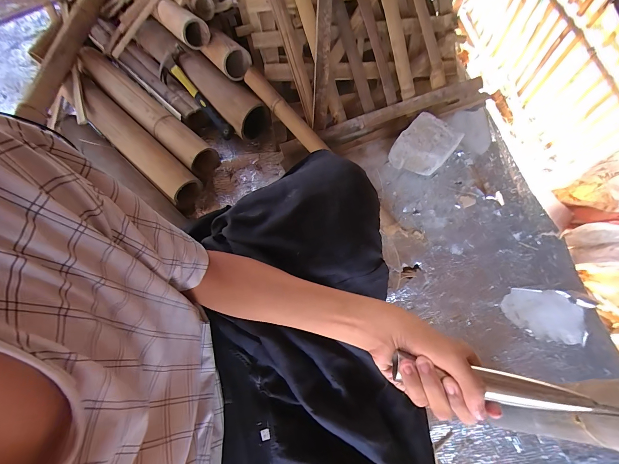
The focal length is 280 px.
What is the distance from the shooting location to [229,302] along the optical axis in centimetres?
38.0

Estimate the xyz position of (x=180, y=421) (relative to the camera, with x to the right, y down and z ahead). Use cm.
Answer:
(-14.4, 21.1, 31.4)

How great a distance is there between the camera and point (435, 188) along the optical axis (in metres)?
0.702

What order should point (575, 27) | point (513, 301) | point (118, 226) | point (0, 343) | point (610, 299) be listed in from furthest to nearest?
point (575, 27) > point (610, 299) > point (513, 301) > point (118, 226) > point (0, 343)

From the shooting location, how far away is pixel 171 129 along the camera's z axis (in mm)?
667

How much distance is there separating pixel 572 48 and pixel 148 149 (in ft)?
5.494

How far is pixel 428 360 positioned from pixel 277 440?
0.814 feet

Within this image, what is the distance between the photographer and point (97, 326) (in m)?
0.216

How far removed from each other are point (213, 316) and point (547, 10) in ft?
6.158

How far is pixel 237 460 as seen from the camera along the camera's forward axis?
0.389m

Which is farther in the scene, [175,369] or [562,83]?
[562,83]

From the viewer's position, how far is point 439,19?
72.7cm

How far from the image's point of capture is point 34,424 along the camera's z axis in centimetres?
16.6

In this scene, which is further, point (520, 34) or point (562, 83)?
point (520, 34)

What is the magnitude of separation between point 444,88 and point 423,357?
0.660 meters

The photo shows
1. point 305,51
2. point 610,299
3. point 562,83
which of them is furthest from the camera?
point 562,83

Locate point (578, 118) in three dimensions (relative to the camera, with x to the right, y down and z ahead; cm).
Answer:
(120.2, -50.6, 127.8)

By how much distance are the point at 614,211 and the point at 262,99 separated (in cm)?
119.6

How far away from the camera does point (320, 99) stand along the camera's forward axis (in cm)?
70.1

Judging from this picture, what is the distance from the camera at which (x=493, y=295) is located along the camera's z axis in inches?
24.13

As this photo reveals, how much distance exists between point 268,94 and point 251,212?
0.356 meters

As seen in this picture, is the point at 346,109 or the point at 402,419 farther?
the point at 346,109

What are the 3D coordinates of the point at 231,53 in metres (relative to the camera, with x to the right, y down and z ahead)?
(-0.179, -0.409, 0.643)
